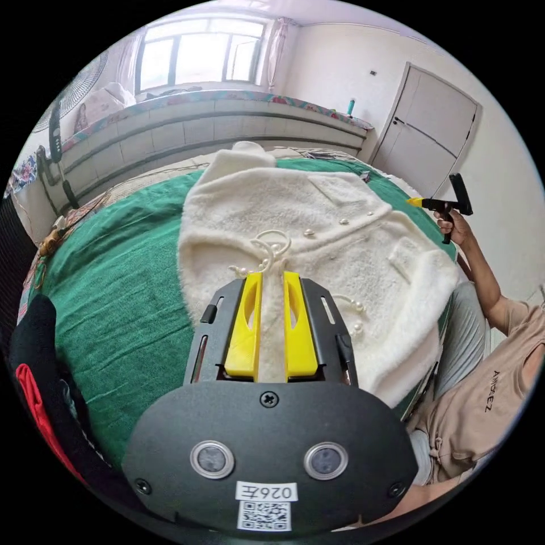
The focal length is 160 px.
Give the depth of pixel (323, 373) relative to the camera. Answer: ~60 millimetres.
How far is pixel (180, 177) from where the picture was taken? Answer: ~362 millimetres.
Report the depth value at pixel (295, 369). Answer: ~63 millimetres.
Could you check which is nearer to the camera, pixel (385, 219) or pixel (205, 346)? Answer: Pixel (205, 346).
Tell me the distance between the camera and pixel (156, 176). Answer: ~400 millimetres.
How far does pixel (342, 219) lie from the point of view of this shot? Answer: ~352 millimetres.
